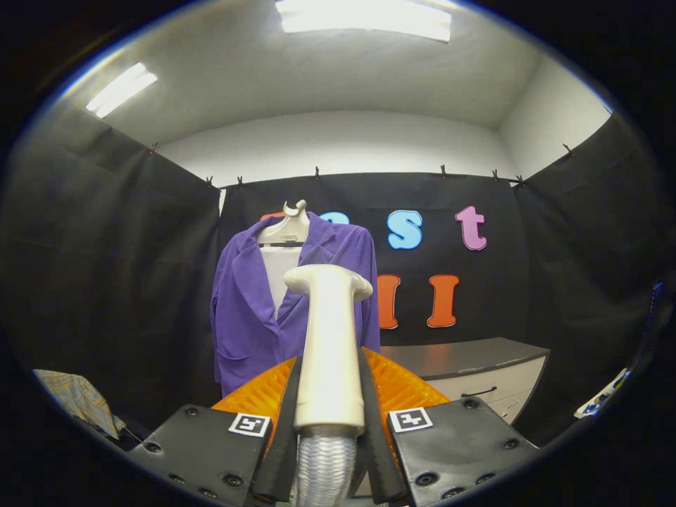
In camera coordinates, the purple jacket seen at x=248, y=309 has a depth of 0.527 m.
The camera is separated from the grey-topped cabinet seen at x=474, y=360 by 0.531 m.
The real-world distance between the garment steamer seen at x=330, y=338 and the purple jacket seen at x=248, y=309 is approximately 0.477 m.
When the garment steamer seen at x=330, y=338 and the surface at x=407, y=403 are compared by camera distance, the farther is the garment steamer seen at x=330, y=338.
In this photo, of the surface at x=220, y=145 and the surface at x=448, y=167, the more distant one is the surface at x=220, y=145.
